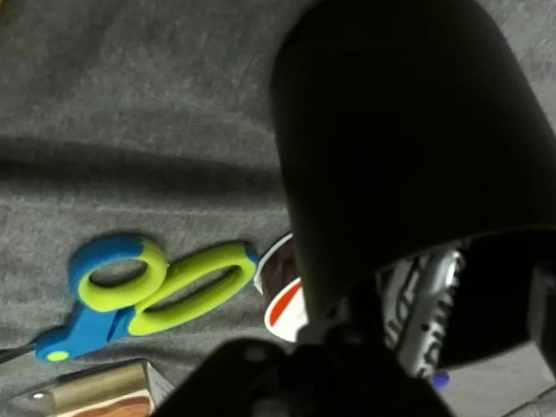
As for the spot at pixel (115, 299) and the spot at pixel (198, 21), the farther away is the spot at pixel (115, 299).
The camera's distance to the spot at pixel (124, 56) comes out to 8.0 inches.
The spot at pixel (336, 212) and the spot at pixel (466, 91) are 1.9 inches apart.
